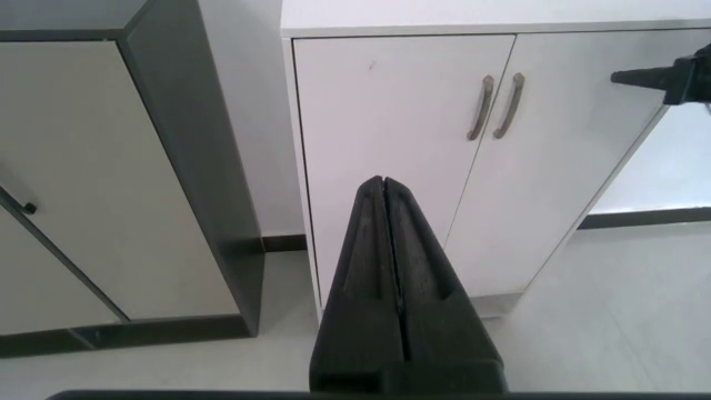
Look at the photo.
Operator: How far off is the spot at (x=141, y=162) from the spot at (x=464, y=67)?
(A) 47.6 cm (B) 90.4 cm
Robot: A
Operator: What's the camera depth reading for the spot at (x=141, y=162)?
(A) 86.7 cm (B) 54.2 cm
Robot: B
Operator: Say the depth of the spot at (x=550, y=380).
(A) 140.2 cm (B) 69.0 cm (C) 98.4 cm
Robot: C
Operator: In terms of distance to the camera, which is greater: the spot at (x=413, y=131) or the spot at (x=243, y=222)?
(A) the spot at (x=413, y=131) (B) the spot at (x=243, y=222)
Robot: B
Operator: how far is it the spot at (x=550, y=380) to the spot at (x=243, y=222)
(A) 92.1 cm (B) 201.8 cm
Robot: A
Operator: Checking: how far is the spot at (x=436, y=35) from my camera right now?
(A) 25.0 cm (B) 44.5 cm
Robot: B
